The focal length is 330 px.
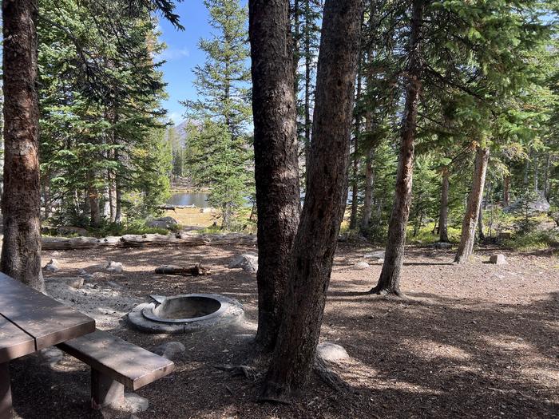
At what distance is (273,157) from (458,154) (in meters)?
9.30

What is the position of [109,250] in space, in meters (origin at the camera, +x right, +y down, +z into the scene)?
(-5.38, 1.29, 10.56)

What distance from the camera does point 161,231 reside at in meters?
13.7

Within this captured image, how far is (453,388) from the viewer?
10.6 feet

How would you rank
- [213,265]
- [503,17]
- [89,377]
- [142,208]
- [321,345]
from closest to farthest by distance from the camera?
1. [89,377]
2. [321,345]
3. [503,17]
4. [213,265]
5. [142,208]

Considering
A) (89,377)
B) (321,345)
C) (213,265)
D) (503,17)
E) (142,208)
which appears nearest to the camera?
(89,377)

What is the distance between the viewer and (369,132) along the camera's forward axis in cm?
761

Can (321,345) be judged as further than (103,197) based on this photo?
No

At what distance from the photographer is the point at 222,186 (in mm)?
15180

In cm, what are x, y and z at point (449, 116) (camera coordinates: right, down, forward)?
(341, -188, 672)

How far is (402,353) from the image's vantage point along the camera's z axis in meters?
4.10

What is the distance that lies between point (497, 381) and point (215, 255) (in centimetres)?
845

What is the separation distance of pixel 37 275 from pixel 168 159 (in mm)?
24214

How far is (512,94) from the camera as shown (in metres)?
6.75

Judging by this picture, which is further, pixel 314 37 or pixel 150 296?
pixel 314 37

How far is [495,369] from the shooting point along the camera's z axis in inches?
147

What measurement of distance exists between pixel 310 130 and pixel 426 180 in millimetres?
6585

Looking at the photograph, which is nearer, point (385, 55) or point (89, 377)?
point (89, 377)

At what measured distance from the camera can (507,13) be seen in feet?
18.2

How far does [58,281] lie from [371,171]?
11.0 m

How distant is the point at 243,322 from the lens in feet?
15.5

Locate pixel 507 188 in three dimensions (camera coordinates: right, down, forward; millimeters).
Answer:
(16544, -1507, 24281)

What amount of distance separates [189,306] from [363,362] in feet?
9.58
